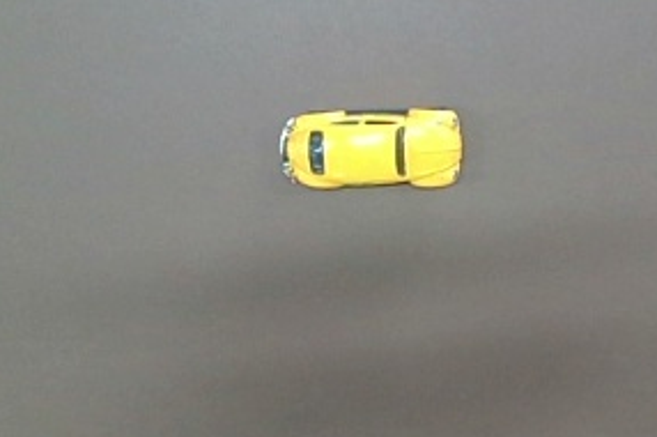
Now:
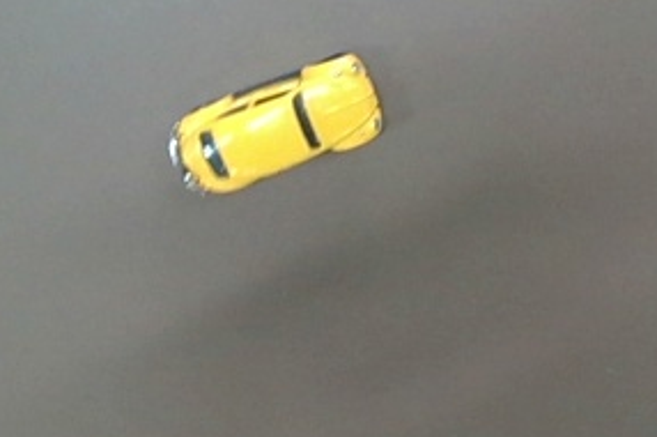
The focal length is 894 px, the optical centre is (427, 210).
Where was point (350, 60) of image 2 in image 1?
[450, 115]
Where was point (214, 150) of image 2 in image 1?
[319, 150]
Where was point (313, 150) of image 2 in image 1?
[398, 177]
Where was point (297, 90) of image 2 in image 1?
[401, 124]
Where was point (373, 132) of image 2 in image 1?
[449, 179]
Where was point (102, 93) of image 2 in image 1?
[242, 75]
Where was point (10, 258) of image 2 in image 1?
[115, 185]
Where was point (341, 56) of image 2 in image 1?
[444, 109]
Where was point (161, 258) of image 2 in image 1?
[239, 226]
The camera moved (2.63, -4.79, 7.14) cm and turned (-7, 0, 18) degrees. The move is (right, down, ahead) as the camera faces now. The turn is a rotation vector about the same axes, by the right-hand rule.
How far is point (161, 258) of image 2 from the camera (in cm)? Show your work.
Same point in image 1: (239, 226)
Lens distortion: small
Without the rotation = (239, 226) rotated by (7, 0, -18) degrees = (236, 176)
Shift in y = 176 − 258 = -82 px
Pixels from centre = 176 − 210 = -34 px
Depth = (focal length × move down − pixels from centre × move ahead) ÷ shift = (894 × (-4.79) − (-34) × 7.14) ÷ (-82) = (-4282.26 − (-242.76)) ÷ (-82) = -4039.5 ÷ (-82) = 49.3 cm
